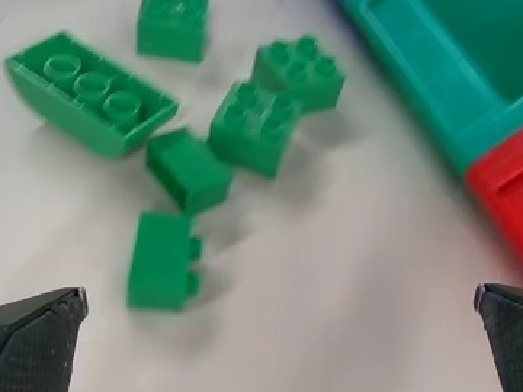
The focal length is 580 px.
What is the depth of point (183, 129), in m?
0.226
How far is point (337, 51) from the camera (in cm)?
29.8
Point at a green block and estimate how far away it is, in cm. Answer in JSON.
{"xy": [83, 93], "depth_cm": 21.9}
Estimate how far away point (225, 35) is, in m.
0.291
